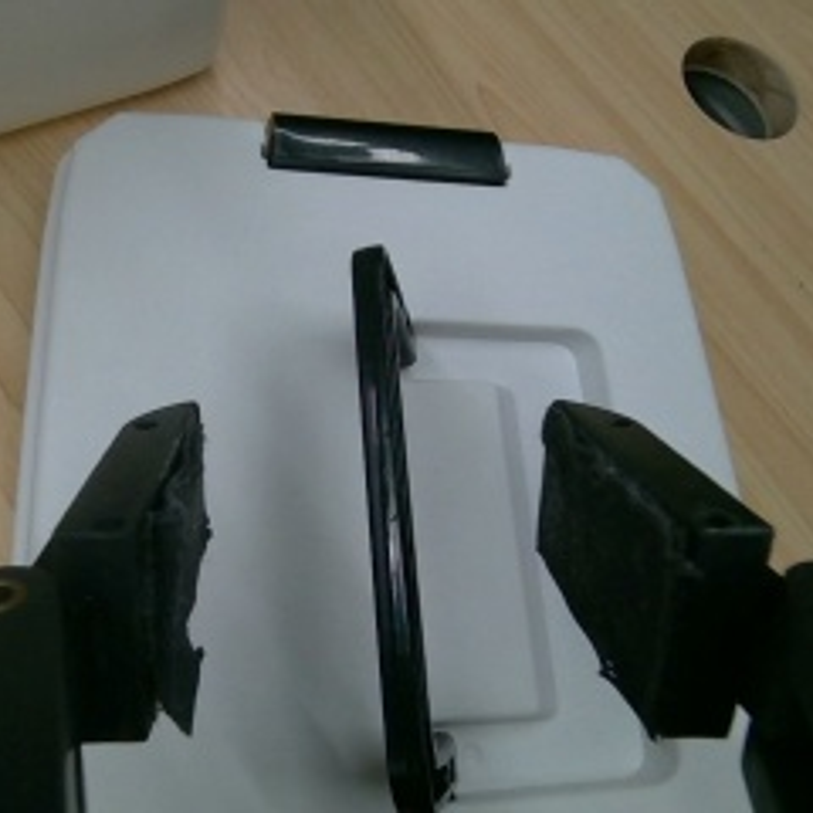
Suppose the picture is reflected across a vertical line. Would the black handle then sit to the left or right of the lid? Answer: left
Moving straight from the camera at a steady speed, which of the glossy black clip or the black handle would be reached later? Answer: the glossy black clip
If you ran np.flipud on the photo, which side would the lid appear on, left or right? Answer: left
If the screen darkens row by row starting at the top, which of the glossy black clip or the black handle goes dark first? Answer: the glossy black clip
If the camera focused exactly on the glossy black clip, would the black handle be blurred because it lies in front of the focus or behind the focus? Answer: in front of the focus
